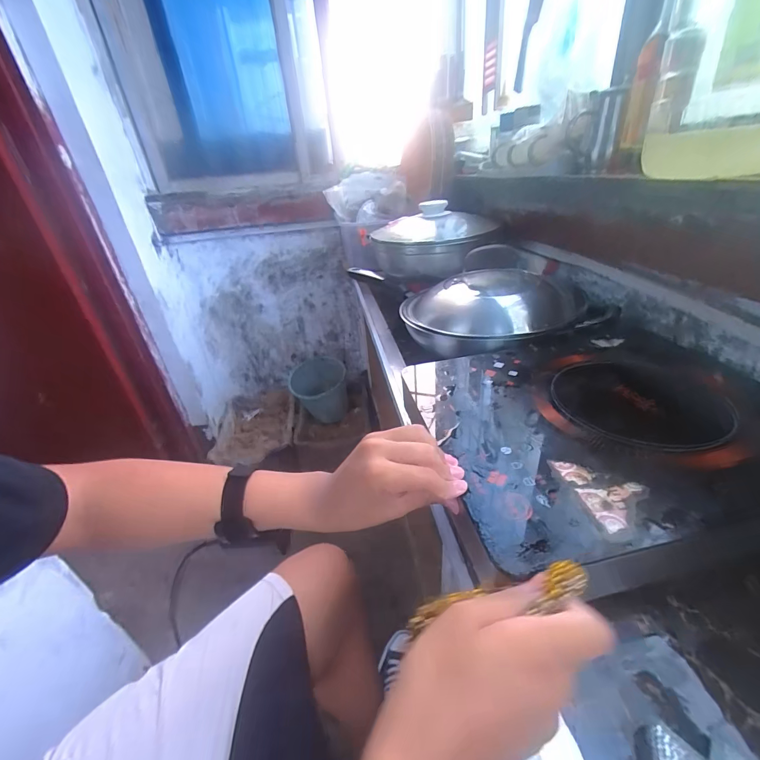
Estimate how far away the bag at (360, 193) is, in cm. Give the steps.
Edge pixels: (327, 202), (406, 192)
Actual size ~ 24.8 cm
Size in pixels = sqrt((406 - 327)**2 + (202 - 192)**2) = 80 px
Focal length ~ 360 px
Depth = focal length * actual size / size in pixels = 360 * 24.8 / 80 = 111.6 cm
